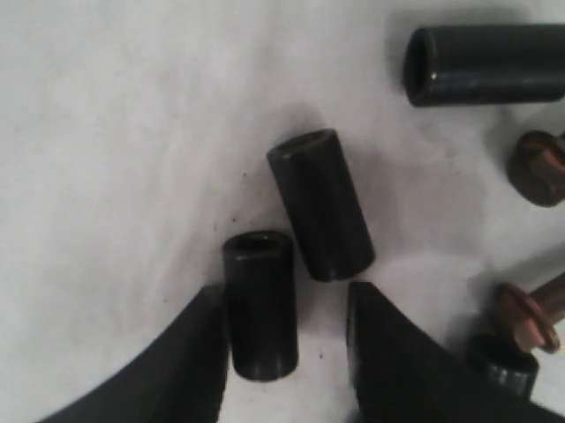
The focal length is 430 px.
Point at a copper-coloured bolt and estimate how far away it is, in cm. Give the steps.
Pixel: (536, 165)
Opposite edges: (535, 130), (535, 204)
Size in pixels = 204 − 130 = 74 px
True size ≈ 1.9 cm
Distance = focal length × true size ÷ size in pixels = 430 × 1.9 ÷ 74 = 11.0 cm
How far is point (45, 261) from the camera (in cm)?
11.6
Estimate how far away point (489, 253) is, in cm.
12.6
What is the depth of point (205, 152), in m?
0.11
